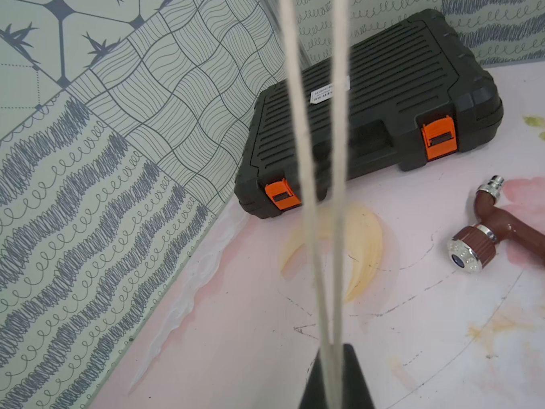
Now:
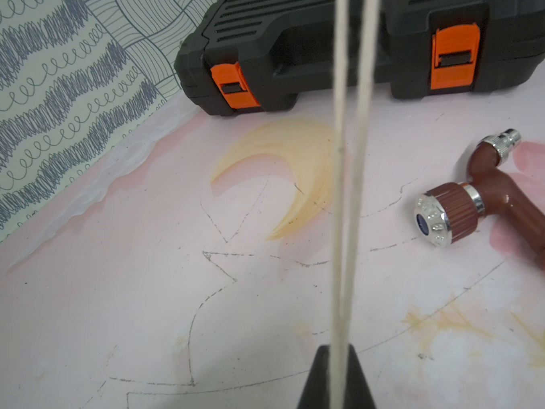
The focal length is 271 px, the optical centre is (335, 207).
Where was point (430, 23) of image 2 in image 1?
[417, 123]
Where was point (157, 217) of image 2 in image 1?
[245, 312]
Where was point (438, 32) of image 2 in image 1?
[425, 126]
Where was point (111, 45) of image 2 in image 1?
[175, 187]
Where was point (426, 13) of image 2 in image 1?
[413, 117]
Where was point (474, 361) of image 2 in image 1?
[527, 348]
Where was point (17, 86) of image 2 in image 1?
[117, 240]
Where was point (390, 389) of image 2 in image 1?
[475, 388]
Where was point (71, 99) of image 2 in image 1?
[151, 237]
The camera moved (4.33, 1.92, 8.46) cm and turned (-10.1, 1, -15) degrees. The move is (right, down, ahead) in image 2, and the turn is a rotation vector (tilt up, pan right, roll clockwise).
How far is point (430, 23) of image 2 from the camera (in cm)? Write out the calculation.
In image 1: (417, 123)
Lens distortion: small, but non-square pixels can throw off triangulation
Depth by eye ≈ 22.2 cm
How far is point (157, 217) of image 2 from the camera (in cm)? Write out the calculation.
In image 1: (245, 312)
Lens distortion: small, but non-square pixels can throw off triangulation
Depth by eye ≈ 29.3 cm
